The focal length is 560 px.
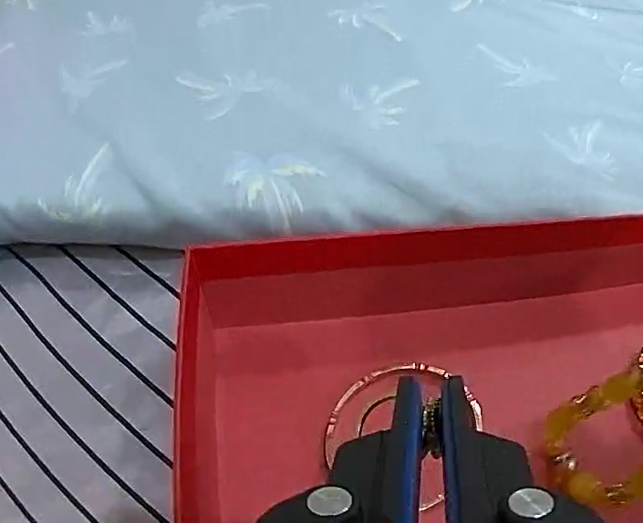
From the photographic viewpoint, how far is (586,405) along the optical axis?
0.185 metres

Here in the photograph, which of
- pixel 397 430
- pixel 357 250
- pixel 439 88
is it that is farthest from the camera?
pixel 439 88

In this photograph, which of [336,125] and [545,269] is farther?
[336,125]

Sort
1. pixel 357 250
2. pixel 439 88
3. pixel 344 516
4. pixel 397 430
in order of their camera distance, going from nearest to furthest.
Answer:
pixel 344 516 → pixel 397 430 → pixel 357 250 → pixel 439 88

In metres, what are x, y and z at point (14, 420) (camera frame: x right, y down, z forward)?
(-0.129, 0.064, 0.201)

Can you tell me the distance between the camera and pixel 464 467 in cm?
8.7

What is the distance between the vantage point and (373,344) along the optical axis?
0.725 ft

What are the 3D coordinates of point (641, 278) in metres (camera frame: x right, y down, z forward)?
(0.148, 0.009, 0.231)

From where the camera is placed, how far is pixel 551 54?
0.308 meters

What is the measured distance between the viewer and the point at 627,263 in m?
0.222

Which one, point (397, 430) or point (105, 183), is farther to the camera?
point (105, 183)

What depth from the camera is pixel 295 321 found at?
8.94 inches

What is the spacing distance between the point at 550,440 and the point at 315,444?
0.289ft

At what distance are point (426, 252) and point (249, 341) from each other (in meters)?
0.078

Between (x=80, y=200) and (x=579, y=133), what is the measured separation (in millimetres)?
242

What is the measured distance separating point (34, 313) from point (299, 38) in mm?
204

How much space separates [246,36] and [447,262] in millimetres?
189

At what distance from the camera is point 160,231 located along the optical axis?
23.2cm

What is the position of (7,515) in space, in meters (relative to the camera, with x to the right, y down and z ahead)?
(-0.125, 0.095, 0.175)

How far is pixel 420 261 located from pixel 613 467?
0.361ft

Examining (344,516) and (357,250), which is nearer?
(344,516)

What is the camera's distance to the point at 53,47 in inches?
11.95

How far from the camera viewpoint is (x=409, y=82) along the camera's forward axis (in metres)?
0.280
